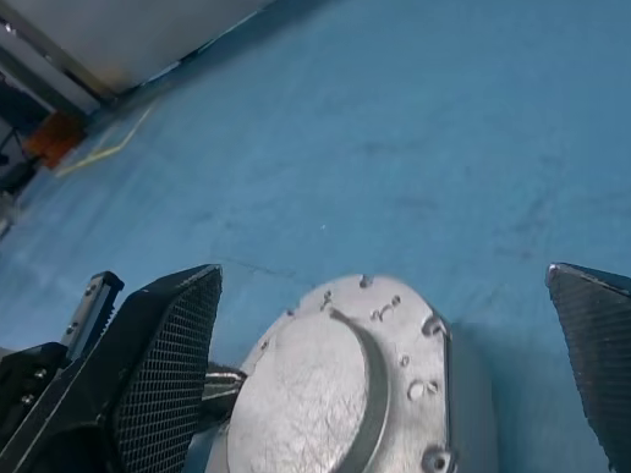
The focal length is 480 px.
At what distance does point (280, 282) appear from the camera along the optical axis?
0.311m

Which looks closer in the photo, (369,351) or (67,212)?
(369,351)

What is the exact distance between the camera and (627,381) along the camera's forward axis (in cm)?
7.5

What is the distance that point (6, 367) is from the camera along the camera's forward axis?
201 millimetres

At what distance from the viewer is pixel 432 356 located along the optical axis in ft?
0.460

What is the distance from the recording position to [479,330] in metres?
0.200

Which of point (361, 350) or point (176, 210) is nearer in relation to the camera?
point (361, 350)

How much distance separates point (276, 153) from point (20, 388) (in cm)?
28.2

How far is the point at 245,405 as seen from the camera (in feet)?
0.534

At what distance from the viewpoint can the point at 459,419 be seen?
0.134 m

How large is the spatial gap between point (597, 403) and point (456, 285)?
5.41 inches

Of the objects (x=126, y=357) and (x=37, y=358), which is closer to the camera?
(x=126, y=357)

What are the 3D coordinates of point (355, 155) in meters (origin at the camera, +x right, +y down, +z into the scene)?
(0.028, -0.057, 0.339)

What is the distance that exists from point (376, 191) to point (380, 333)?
153 mm

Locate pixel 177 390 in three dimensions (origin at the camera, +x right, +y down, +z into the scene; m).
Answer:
(-0.022, 0.025, 0.080)

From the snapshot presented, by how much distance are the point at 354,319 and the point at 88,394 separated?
11.6 centimetres

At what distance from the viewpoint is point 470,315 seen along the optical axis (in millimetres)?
207

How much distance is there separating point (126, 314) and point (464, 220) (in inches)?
7.66

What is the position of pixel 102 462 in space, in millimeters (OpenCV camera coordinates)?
(-26, 28, 60)

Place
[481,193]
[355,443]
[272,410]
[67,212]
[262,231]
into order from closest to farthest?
[355,443]
[272,410]
[481,193]
[262,231]
[67,212]

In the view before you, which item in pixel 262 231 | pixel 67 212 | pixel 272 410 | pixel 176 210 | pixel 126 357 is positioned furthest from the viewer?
pixel 67 212

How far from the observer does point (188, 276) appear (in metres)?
0.092

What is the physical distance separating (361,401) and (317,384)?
0.060ft
